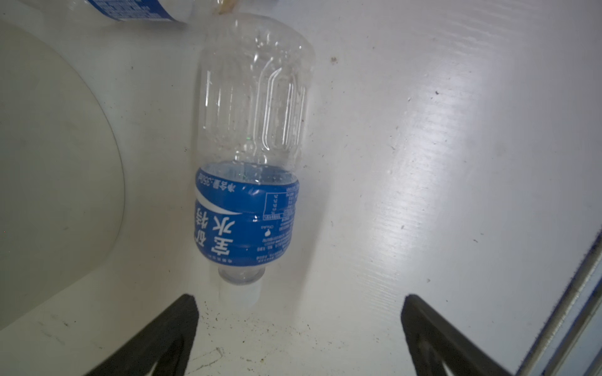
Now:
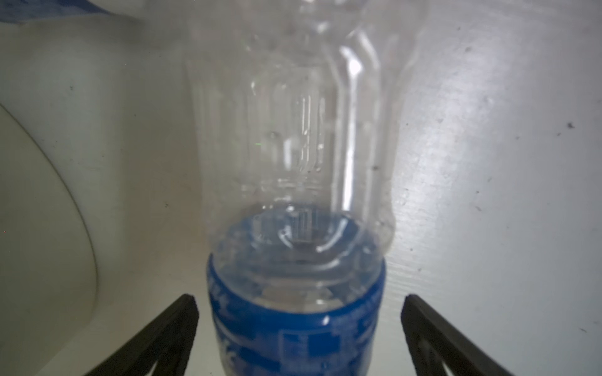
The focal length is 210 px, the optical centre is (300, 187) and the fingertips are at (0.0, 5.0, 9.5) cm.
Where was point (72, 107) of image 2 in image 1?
[130, 80]
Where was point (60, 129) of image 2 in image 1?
[118, 95]
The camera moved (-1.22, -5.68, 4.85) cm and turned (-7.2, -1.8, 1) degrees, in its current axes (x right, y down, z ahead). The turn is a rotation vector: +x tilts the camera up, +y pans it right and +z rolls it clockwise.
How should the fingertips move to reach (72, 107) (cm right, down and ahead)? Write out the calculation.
In image 1: (130, 80)
Lens distortion: small, but non-square pixels can throw off triangulation
Depth ≈ 10.4 cm
Right of the camera ≈ -11.3 cm
Down from the camera ≈ -3.7 cm
From the fingertips = (right, down, depth) - fingertips = (-11.3, -3.7, 10.4) - (0.0, 5.0, 9.5) = (-11.3, -8.7, 0.9) cm
Between the fingers? no
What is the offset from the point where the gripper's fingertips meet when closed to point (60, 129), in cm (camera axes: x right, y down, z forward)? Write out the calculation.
In image 1: (118, 95)
Lens distortion: small, but non-square pixels can throw off triangulation
Depth ≈ 10.8 cm
Right of the camera ≈ -12.3 cm
Down from the camera ≈ -2.8 cm
From the fingertips = (right, down, depth) - fingertips = (-12.3, -2.8, 10.8) - (0.0, 5.0, 9.5) = (-12.3, -7.8, 1.3) cm
Between the fingers? no
